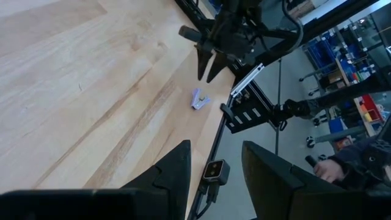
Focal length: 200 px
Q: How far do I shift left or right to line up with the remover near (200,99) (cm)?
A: Left 0.4 cm.
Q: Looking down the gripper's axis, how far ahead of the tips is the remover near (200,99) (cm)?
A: 40.2 cm.
